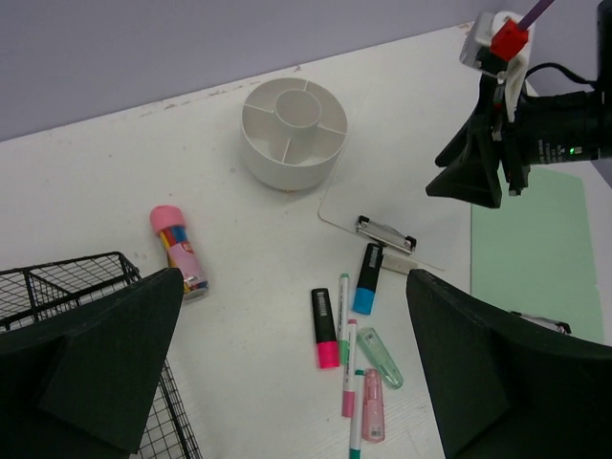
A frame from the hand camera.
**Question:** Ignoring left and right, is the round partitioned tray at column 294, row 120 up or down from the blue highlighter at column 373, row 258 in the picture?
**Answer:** up

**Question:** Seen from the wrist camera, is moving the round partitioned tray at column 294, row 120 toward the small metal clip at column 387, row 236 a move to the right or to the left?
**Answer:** right

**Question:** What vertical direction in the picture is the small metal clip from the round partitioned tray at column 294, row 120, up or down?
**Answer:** down

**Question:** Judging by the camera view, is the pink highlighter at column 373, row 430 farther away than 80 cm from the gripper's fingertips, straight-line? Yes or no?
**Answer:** No

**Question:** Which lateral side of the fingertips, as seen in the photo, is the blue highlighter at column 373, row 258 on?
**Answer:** right

